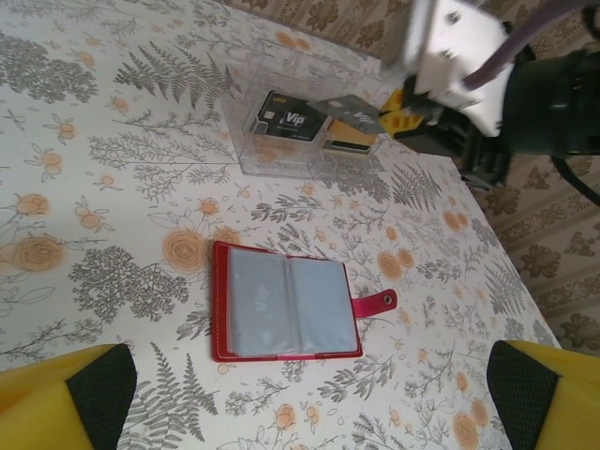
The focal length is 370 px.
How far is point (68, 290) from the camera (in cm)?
25.4
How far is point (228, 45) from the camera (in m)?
0.50
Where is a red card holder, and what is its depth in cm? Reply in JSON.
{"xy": [382, 302], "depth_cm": 38.7}
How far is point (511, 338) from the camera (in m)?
0.55
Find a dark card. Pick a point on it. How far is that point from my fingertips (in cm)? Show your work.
Where the fingertips would meet: at (310, 359), depth ≈ 9.4 cm
Dark card: at (286, 116), depth ≈ 40.6 cm
Ahead = object depth - fingertip depth = 40.6 - 9.4 = 31.2 cm
Right of the fingertips ≈ -2.1 cm
Down from the fingertips ≈ -15.5 cm
Total distance = √(ahead² + right² + down²) = √(31.2² + (-2.1)² + (-15.5)²) = 34.9 cm
